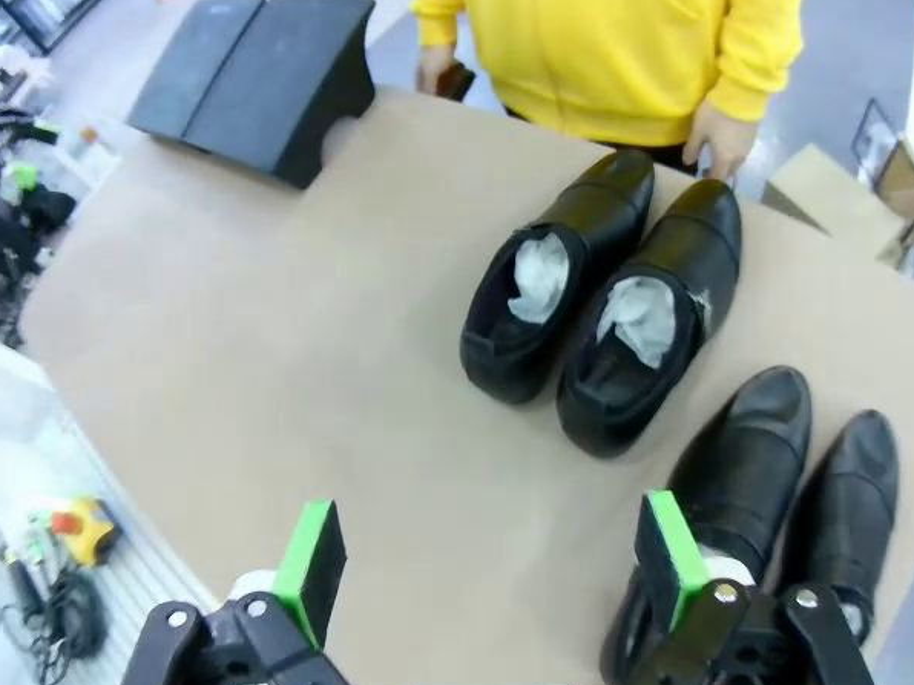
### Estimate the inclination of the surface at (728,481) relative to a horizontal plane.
about 37°

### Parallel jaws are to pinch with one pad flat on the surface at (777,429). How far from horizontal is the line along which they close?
about 72°

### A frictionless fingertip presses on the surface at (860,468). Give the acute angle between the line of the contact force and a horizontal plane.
about 74°

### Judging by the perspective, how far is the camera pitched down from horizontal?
about 62°

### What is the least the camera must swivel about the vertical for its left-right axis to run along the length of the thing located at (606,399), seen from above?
about 51°

